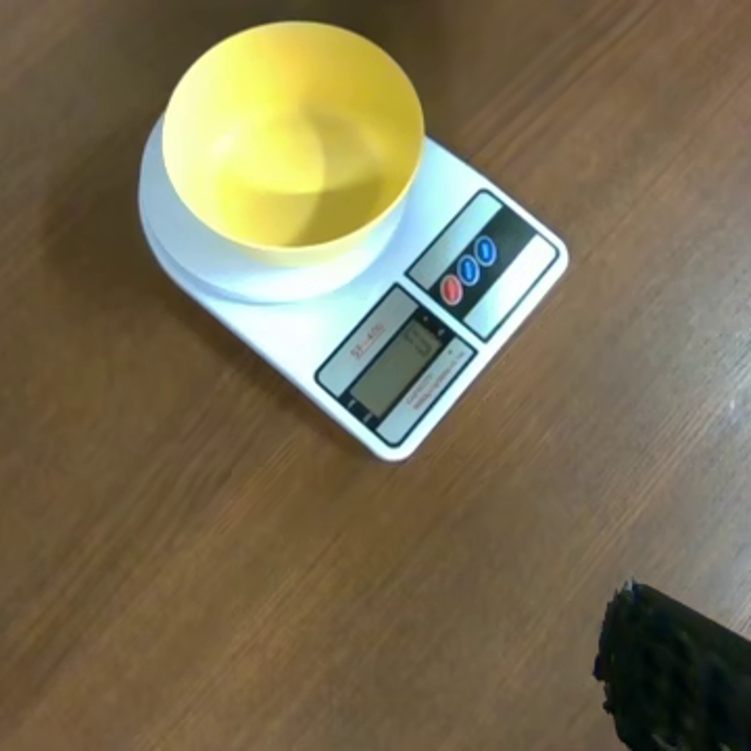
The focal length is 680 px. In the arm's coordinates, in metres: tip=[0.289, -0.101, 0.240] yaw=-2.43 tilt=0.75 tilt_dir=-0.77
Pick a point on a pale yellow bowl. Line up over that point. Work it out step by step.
Pale yellow bowl: at (295, 113)
Going straight down, the gripper lands at: (333, 588)
Gap right in the picture ≈ -0.018 m
Gap up in the picture ≈ 0.239 m
Picture right, in the arm's axes = (cos(yaw), sin(yaw)) = (cos(-2.43), sin(-2.43)) = (-0.757, -0.653)
Picture up, in the arm's axes = (-sin(yaw), cos(yaw)) = (0.653, -0.757)
Move = gap right × picture right + gap up × picture up = -0.018 × (-0.757, -0.653) + 0.239 × (0.653, -0.757) = (0.170, -0.169) m
Goal = tip + move = (0.289, -0.101) + (0.170, -0.169) = (0.459, -0.270) m
Length of the move = √(0.170² + (-0.169)²) = 0.240 m
Lined up before the move (within 0.02 m)? 0.240 ≥ 0.02, so no
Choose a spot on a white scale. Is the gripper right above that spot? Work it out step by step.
White scale: at (384, 324)
Going straight down, the gripper lands at: (333, 588)
Gap right in the picture ≈ 0.027 m
Gap up in the picture ≈ 0.130 m
Picture right, in the arm's axes = (cos(yaw), sin(yaw)) = (cos(-2.43), sin(-2.43)) = (-0.757, -0.653)
Picture up, in the arm's axes = (-sin(yaw), cos(yaw)) = (0.653, -0.757)
Move = gap right × picture right + gap up × picture up = 0.027 × (-0.757, -0.653) + 0.130 × (0.653, -0.757) = (0.064, -0.116) m
Goal = tip + move = (0.289, -0.101) + (0.064, -0.116) = (0.353, -0.217) m
Length of the move = √(0.064² + (-0.116)²) = 0.132 m
Lined up (within 0.02 m)? 0.132 ≥ 0.02, so no
